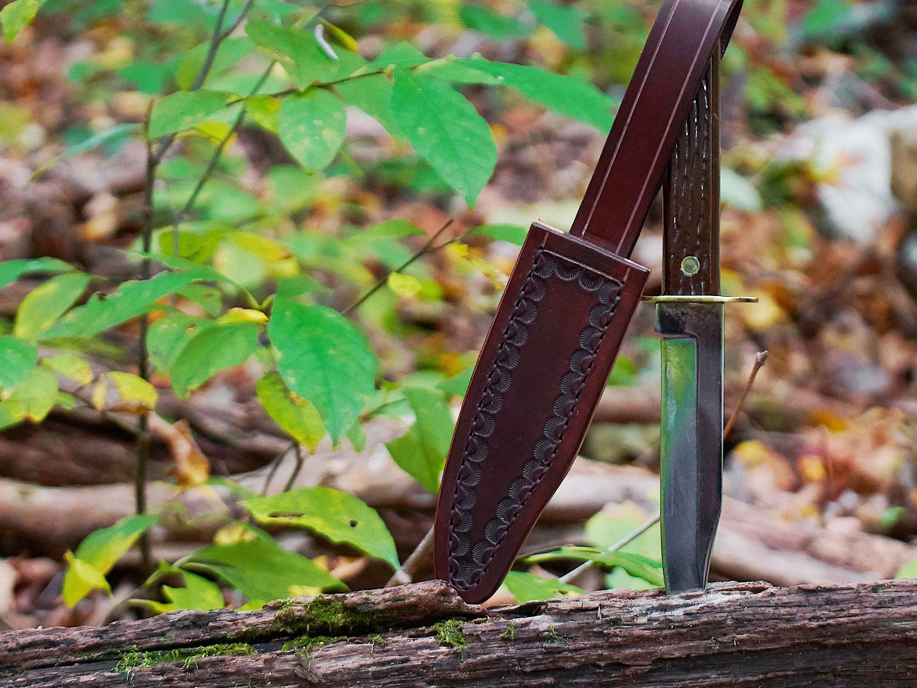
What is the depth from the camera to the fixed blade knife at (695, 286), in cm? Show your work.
Edges: (705, 65), (702, 588)
Physical span parallel to the image plane ≈ 21.9 cm
Span in pixels = √((705 − 702)² + (588 − 65)²) = 523 px
Focal length ≈ 2670 px
Depth = focal length × physical span / span in pixels = 2670 × 21.9 / 523 = 111.8 cm
